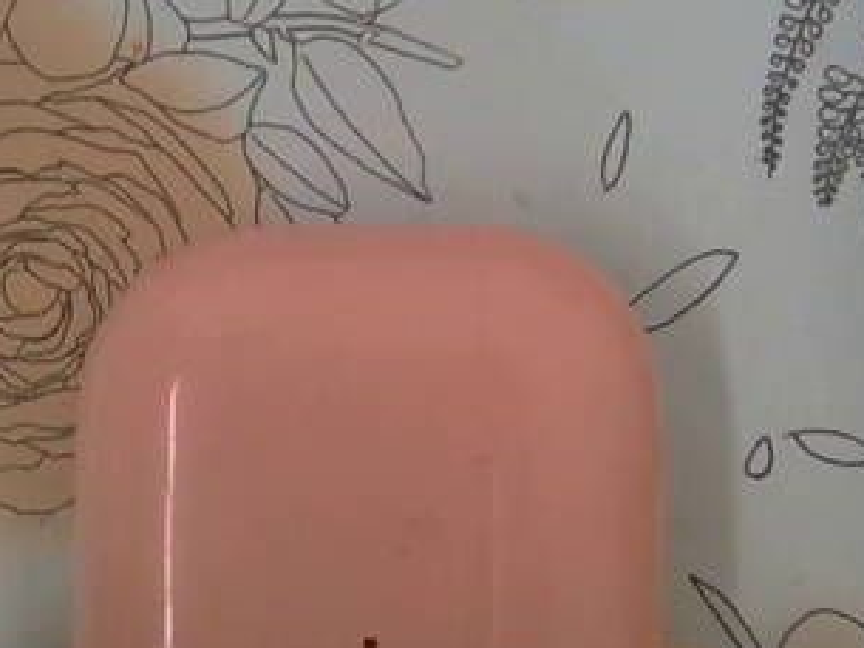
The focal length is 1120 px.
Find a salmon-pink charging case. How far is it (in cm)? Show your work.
Pixel: (372, 640)
Opposite edges: (77, 608), (661, 608)
Size in the image = 661 - 77 = 584 px
Real size: about 4.3 cm
Distance from the camera = focal length * real size / size in the image = 1120 * 4.3 / 584 = 8.2 cm
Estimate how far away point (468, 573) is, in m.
0.077
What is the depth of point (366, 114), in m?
0.101
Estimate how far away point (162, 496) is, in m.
0.079
